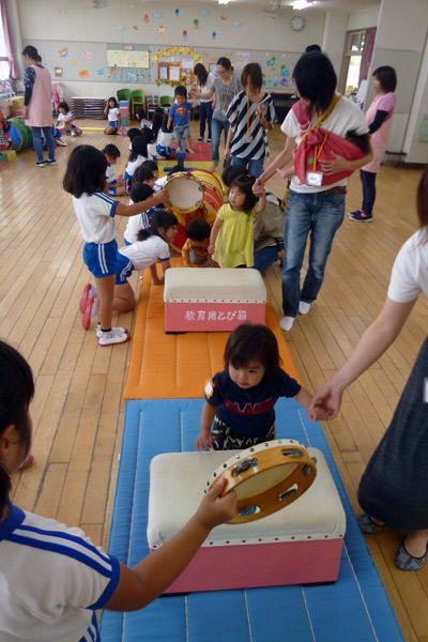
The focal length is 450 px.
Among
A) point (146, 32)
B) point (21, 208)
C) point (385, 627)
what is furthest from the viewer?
point (146, 32)

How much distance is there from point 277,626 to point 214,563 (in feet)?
0.97

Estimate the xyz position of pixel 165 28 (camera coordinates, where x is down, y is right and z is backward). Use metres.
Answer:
(-8.21, -1.37, -12.52)

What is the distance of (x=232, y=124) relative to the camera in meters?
4.99

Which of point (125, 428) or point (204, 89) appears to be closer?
point (125, 428)

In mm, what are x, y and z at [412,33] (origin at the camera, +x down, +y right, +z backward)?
(-5222, 3608, -8117)

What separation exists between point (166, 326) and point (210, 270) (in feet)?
1.73

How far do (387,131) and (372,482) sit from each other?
488cm

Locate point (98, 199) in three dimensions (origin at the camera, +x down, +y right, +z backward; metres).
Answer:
(-0.69, -0.66, -2.54)

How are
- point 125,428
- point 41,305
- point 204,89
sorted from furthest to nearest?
1. point 204,89
2. point 41,305
3. point 125,428

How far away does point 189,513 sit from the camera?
4.94ft

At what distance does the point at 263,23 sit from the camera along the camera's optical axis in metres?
12.8

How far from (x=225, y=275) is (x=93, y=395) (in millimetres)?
1231

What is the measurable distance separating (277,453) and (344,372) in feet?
1.48

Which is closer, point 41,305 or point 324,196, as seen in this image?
point 324,196

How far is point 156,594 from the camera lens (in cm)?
93

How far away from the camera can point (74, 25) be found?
1234cm

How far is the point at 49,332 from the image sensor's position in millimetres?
3219

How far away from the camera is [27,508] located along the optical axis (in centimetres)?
193

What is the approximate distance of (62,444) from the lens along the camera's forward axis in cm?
229

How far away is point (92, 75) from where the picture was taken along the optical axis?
509 inches

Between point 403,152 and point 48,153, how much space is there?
6.91 meters

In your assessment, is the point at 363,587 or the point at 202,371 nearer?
the point at 363,587
